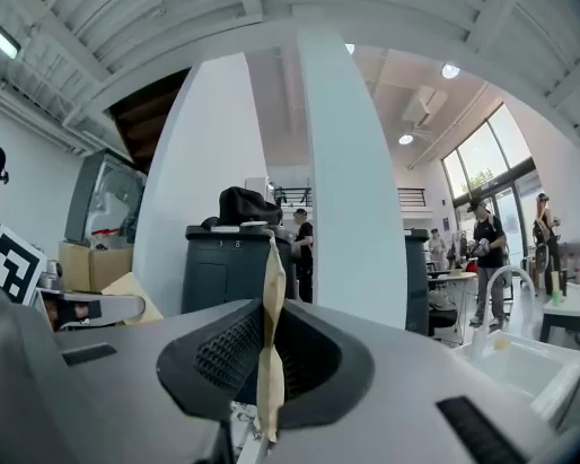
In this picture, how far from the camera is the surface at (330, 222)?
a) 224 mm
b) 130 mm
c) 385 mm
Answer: c) 385 mm
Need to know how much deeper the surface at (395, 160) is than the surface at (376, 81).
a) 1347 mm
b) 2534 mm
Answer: b) 2534 mm
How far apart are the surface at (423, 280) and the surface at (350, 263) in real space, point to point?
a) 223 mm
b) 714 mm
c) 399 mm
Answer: b) 714 mm
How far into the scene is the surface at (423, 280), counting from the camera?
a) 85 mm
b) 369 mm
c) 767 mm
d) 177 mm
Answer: c) 767 mm
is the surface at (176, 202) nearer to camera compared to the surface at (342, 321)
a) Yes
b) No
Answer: b) No
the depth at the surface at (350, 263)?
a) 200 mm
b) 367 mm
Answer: b) 367 mm
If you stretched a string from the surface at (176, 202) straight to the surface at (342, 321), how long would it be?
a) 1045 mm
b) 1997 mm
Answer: a) 1045 mm
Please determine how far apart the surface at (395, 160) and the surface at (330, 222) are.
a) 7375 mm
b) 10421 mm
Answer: a) 7375 mm
